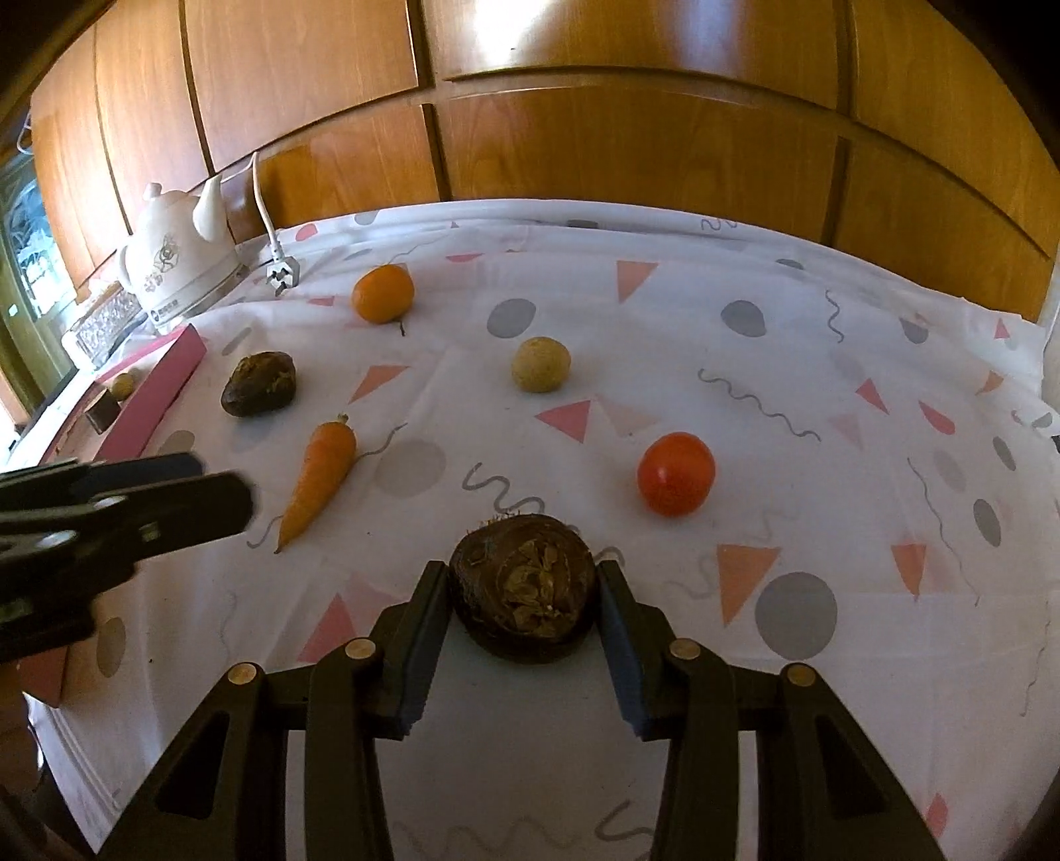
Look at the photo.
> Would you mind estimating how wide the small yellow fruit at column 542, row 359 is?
0.026 m
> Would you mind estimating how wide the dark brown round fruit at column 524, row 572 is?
0.040 m
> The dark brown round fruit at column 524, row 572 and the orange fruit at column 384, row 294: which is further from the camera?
the orange fruit
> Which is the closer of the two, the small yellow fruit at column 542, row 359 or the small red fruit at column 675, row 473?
the small red fruit
